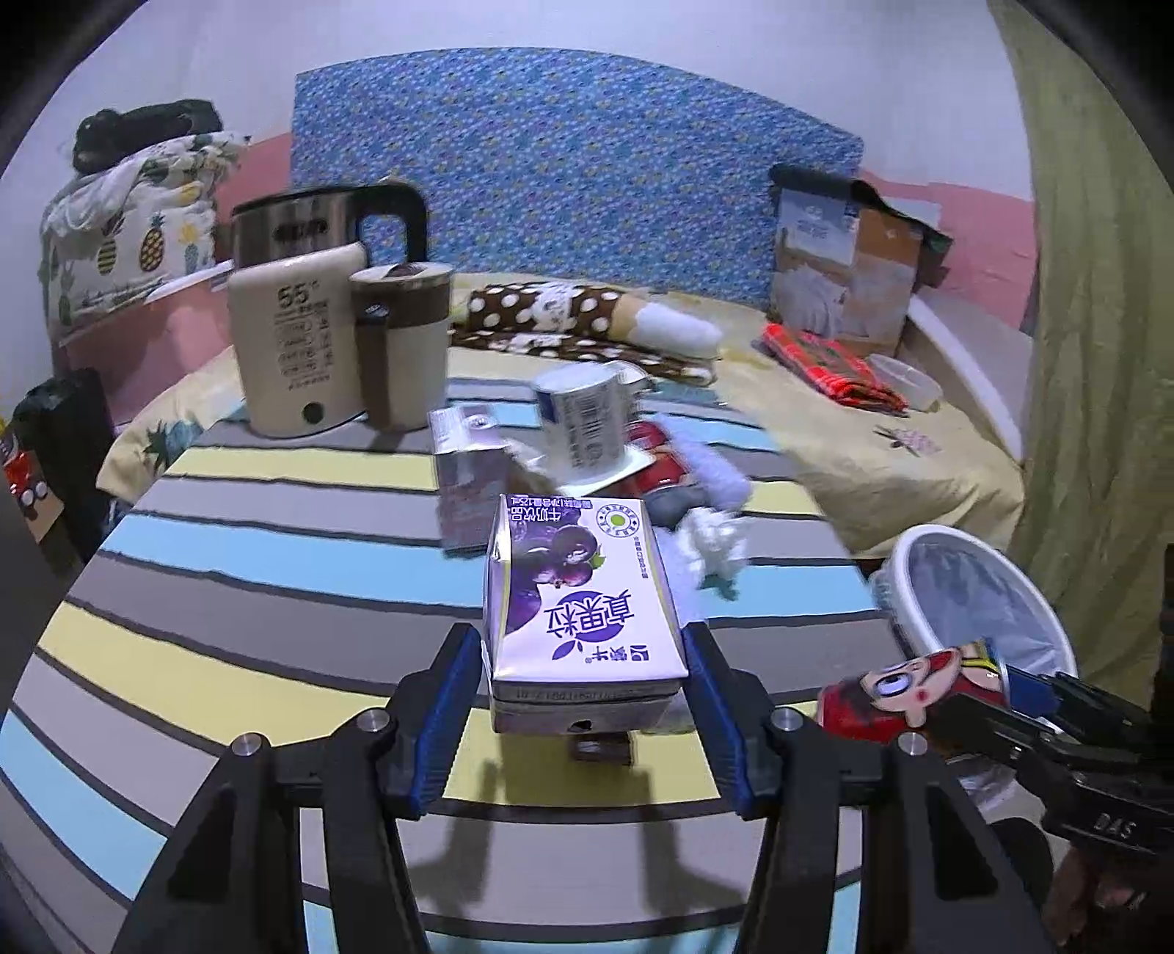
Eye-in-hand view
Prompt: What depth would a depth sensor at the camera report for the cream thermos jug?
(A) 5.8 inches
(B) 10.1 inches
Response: B

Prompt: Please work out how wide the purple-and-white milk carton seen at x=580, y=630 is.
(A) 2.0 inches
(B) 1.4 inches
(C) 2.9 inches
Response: A

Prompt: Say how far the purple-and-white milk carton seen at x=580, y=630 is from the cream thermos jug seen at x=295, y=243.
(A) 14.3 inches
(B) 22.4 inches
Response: A

